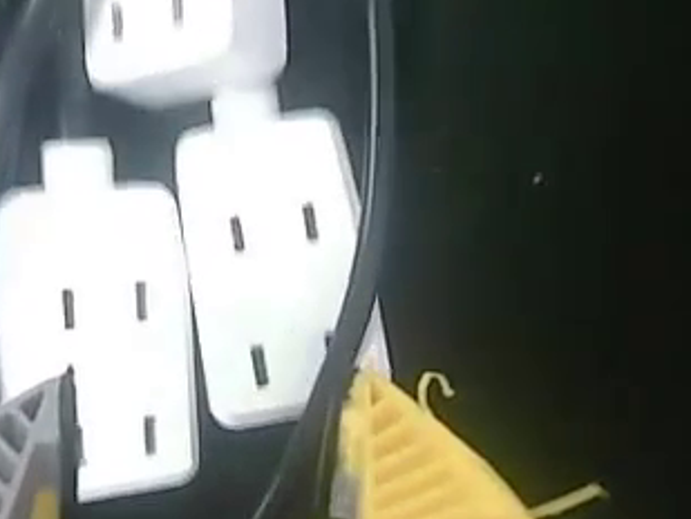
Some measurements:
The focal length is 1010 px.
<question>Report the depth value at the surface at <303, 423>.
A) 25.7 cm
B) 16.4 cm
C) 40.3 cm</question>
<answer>B) 16.4 cm</answer>
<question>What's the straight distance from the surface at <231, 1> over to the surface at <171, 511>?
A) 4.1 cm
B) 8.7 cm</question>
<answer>B) 8.7 cm</answer>
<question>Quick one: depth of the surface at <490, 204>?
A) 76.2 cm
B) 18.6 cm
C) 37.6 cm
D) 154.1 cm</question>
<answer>B) 18.6 cm</answer>
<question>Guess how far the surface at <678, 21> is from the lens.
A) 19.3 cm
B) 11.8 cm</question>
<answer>A) 19.3 cm</answer>
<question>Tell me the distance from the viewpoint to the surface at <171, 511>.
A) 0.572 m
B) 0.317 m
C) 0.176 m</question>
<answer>C) 0.176 m</answer>
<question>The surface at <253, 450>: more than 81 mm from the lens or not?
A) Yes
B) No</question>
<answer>A) Yes</answer>
